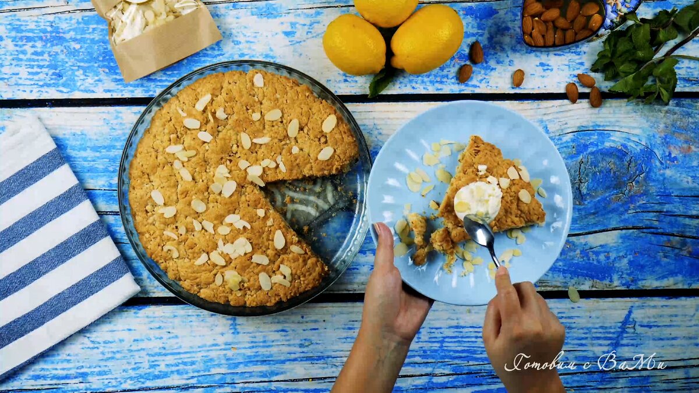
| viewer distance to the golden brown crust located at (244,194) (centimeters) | 65.5 |
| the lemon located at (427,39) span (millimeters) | 85 |
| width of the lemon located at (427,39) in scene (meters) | 0.059 |
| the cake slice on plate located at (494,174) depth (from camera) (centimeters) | 62.4 |
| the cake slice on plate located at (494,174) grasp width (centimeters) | 9.2 |
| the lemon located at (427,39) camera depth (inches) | 24.6 |
